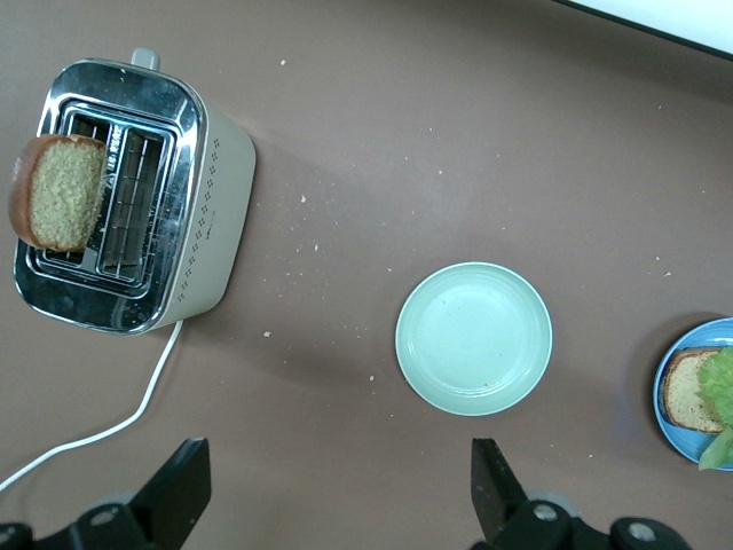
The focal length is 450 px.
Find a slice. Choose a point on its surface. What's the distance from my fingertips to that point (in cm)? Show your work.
Where the fingertips would meet: at (342, 447), depth ≈ 16.4 cm
Slice: at (54, 205), depth ≈ 38.5 cm
Forward = object depth - fingertip depth = 38.5 - 16.4 = 22.1 cm
Right of the fingertips ≈ -26.6 cm
Down from the fingertips ≈ -12.7 cm
Total distance = √(forward² + right² + down²) = √(22.1² + (-26.6)² + (-12.7)²) = 36.8 cm
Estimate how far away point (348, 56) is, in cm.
57.0
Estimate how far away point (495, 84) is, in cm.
56.7
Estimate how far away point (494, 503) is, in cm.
12.1
